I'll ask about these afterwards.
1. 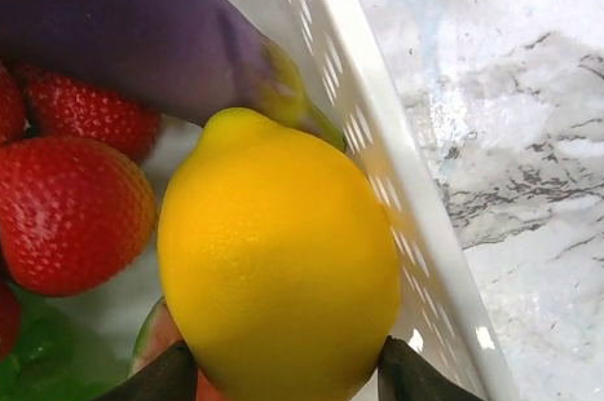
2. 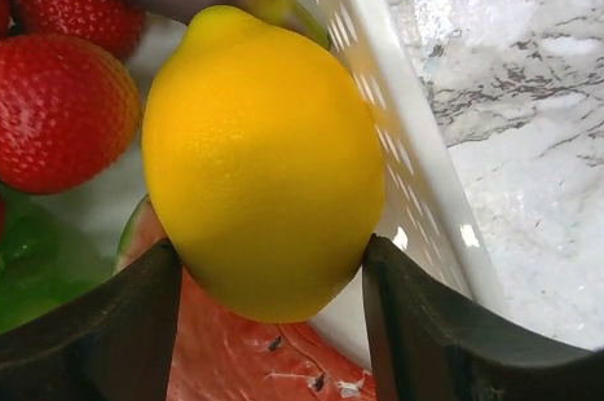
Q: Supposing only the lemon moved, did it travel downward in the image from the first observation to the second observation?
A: no
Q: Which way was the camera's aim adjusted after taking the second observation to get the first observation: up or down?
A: up
